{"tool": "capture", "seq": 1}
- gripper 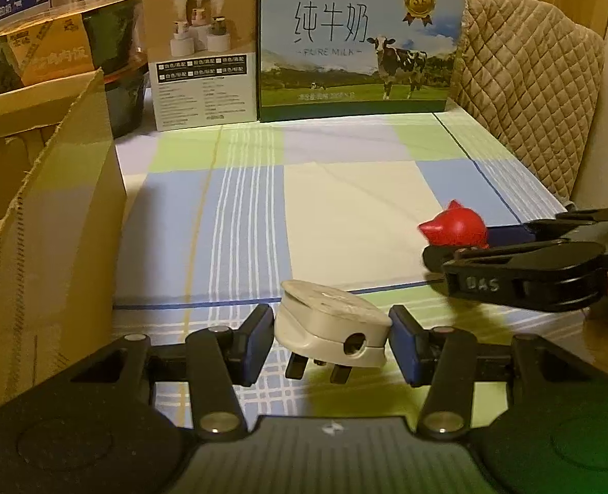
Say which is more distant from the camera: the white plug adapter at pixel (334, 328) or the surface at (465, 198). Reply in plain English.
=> I think the surface at (465, 198).
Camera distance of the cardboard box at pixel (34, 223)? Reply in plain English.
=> Close to 13.6 cm.
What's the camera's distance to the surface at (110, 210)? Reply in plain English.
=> 27.8 cm from the camera.
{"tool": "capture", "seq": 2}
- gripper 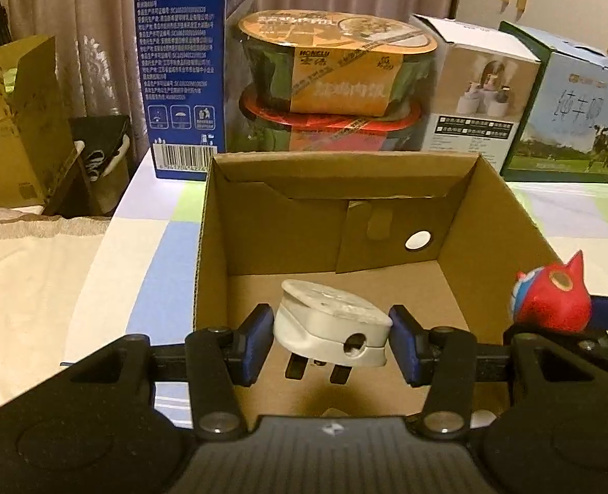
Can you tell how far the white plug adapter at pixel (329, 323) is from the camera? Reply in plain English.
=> About 13.1 cm.
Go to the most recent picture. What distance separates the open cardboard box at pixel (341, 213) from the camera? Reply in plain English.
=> Around 30.0 cm.
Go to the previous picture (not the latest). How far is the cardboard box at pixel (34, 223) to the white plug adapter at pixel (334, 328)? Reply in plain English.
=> approx 13.3 cm
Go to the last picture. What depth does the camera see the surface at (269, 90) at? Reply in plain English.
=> 35.6 cm or so.
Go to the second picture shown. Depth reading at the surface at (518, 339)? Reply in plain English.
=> It's about 9.1 cm away.
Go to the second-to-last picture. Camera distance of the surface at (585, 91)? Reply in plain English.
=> It's roughly 59.1 cm from the lens.
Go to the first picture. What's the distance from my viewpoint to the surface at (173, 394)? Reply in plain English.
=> It's about 20.6 cm away.
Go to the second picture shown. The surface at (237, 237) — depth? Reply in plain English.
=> Roughly 30.8 cm.
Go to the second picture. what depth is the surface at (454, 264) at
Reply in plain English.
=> 33.6 cm, roughly.
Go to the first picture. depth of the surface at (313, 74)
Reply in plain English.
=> Close to 43.7 cm.
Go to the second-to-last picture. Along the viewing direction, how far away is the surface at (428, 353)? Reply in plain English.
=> 10.4 cm, roughly.
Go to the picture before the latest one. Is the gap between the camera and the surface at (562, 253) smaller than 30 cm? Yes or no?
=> yes
